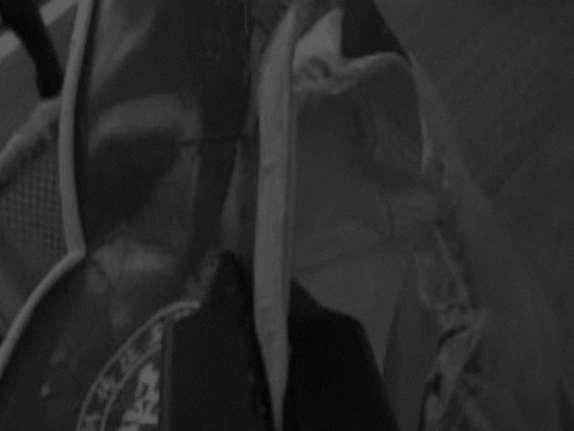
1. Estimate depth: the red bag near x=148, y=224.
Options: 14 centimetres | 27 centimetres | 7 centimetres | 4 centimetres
14 centimetres
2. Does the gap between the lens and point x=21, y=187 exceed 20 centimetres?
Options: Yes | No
Yes
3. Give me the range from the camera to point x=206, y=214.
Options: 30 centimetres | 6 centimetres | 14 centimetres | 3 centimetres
14 centimetres
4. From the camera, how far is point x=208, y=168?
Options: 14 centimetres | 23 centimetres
14 centimetres
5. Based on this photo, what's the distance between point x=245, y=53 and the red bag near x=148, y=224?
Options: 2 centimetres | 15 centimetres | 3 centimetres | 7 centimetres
3 centimetres
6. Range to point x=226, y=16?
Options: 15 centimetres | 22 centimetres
15 centimetres
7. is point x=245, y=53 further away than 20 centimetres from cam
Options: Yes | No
No
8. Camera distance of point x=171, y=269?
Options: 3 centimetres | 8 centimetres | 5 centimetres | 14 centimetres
14 centimetres
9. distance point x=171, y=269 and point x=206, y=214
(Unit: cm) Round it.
1 centimetre
